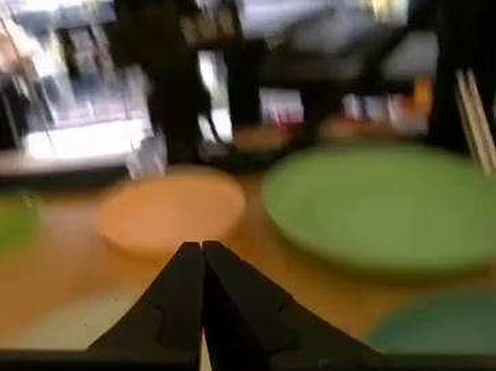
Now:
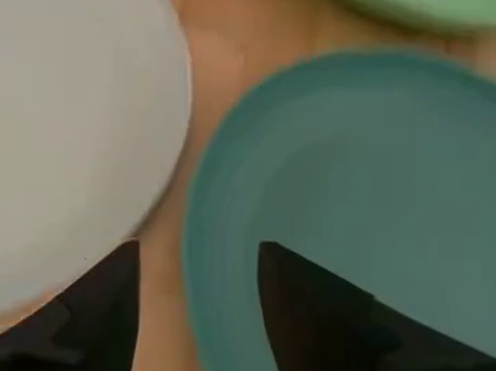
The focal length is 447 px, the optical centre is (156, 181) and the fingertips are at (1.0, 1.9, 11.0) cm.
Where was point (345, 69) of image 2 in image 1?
[406, 322]
